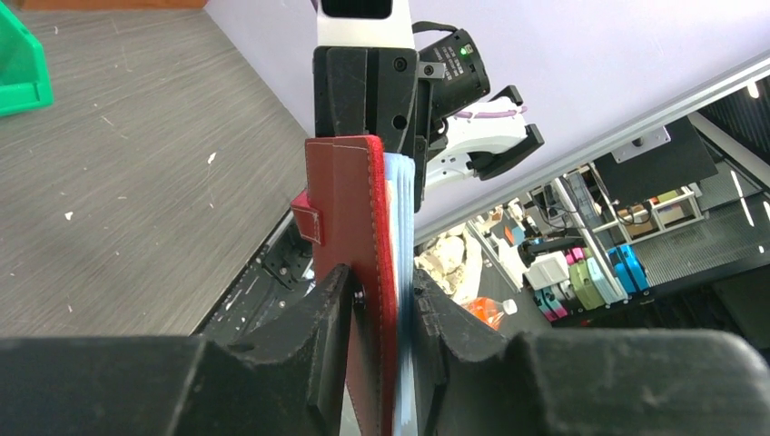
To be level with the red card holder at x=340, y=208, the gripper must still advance 16 millimeters.
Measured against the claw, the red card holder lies left.
